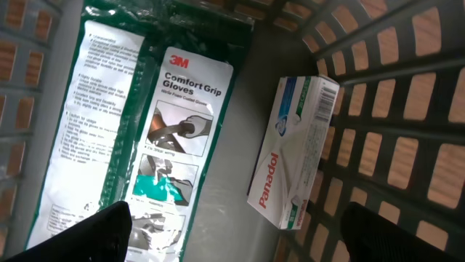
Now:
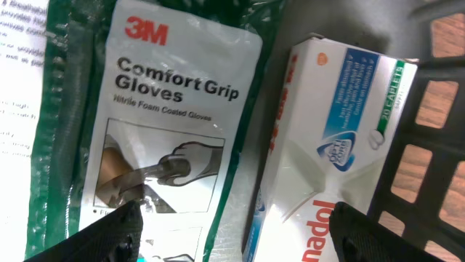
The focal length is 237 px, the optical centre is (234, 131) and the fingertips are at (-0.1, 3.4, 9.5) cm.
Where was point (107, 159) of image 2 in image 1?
[155, 120]
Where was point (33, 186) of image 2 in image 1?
[119, 130]
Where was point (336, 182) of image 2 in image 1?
[279, 142]
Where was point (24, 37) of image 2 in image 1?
[127, 62]
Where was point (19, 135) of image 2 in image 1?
[117, 105]
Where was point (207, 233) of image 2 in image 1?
[201, 170]
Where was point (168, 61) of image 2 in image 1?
[187, 75]
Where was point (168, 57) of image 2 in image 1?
[187, 73]
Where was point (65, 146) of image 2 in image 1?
[137, 112]
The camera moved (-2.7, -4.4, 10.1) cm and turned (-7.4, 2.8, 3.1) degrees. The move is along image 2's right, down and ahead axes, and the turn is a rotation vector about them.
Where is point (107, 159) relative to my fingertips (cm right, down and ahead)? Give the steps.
Same point in image 1: (155, 120)
Lens distortion: small
Corrected for the turn = (155, 120) rotated by (7.4, -2.8, -3.1) degrees = (139, 93)
Disparity in y = 93 - 159 = -66 px
Pixels from centre = 93 - 131 = -38 px
Depth = (focal length × move down - pixels from centre × move ahead) / disparity = (237 × (-4.4) - (-38) × 10.1) / (-66) = (-1042.8 - (-383.8)) / (-66) = -659 / (-66) = 10.0 cm
Right of the camera = (x - centre x) × depth / focal length = (107 - 234) × 10.0 / 237 = -5.4 cm
Down from the camera = (y - centre y) × depth / focal length = (159 - 131) × 10.0 / 237 = 1.2 cm
Offset = (right, down, depth) - fingertips = (-5.4, 1.2, 10.0) - (-0.1, 3.4, 9.5) = (-5.3, -2.2, 0.5) cm
Would closing now pinch that exact spot? no
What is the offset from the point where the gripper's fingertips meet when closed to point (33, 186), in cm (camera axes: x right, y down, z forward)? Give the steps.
Same point in image 1: (119, 130)
Lens distortion: small
Corrected for the turn = (119, 130) rotated by (7.4, -2.8, -3.1) degrees = (103, 106)
Disparity in y = 106 - 186 = -80 px
Pixels from centre = 106 - 131 = -25 px
Depth = (focal length × move down - pixels from centre × move ahead) / disparity = (237 × (-4.4) - (-25) × 10.1) / (-80) = (-1042.8 - (-252.5)) / (-80) = -790.3 / (-80) = 9.9 cm
Right of the camera = (x - centre x) × depth / focal length = (33 - 234) × 9.9 / 237 = -8.4 cm
Down from the camera = (y - centre y) × depth / focal length = (186 - 131) × 9.9 / 237 = 2.3 cm
Offset = (right, down, depth) - fingertips = (-8.4, 2.3, 9.9) - (-0.1, 3.4, 9.5) = (-8.3, -1.1, 0.4) cm
Would closing now pinch that exact spot? no
